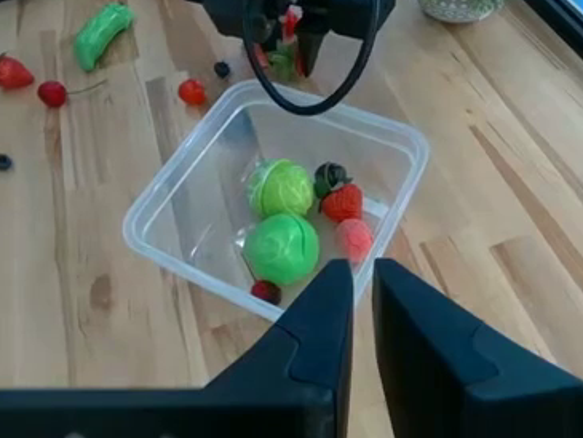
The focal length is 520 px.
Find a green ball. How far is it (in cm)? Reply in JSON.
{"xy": [283, 245], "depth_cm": 35.7}
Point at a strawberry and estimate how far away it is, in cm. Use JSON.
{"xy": [7, 71], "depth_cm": 53.0}
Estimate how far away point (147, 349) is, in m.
0.371
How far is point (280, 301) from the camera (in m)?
0.378
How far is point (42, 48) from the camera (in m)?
0.584
